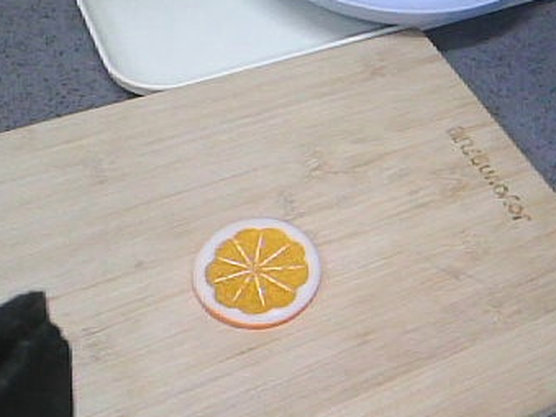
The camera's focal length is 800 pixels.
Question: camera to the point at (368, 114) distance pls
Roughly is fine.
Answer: 432 millimetres

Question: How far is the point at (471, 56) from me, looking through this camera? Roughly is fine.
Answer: 481 millimetres

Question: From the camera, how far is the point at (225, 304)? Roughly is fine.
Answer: 357 millimetres

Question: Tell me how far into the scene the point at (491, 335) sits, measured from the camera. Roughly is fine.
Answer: 349 millimetres

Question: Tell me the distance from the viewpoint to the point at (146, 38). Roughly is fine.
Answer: 490 millimetres

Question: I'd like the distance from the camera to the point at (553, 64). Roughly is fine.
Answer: 476 millimetres

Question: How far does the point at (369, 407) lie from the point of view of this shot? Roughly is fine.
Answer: 330 millimetres

